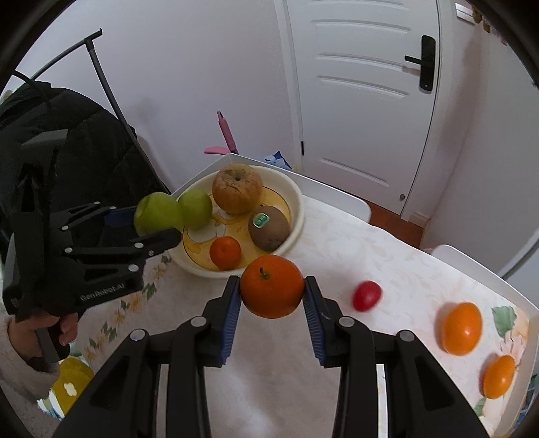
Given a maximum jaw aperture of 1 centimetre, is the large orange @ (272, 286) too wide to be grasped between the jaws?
Yes.
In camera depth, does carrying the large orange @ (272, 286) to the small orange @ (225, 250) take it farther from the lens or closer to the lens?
farther
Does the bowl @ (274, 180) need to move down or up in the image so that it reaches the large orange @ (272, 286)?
down
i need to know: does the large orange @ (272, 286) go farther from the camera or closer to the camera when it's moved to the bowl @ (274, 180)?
farther
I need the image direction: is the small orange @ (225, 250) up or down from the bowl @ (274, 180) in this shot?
down
